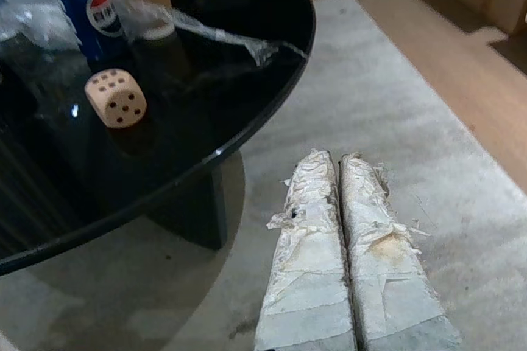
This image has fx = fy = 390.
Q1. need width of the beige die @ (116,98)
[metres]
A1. 0.055m.

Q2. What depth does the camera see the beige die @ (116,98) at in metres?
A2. 0.434m.

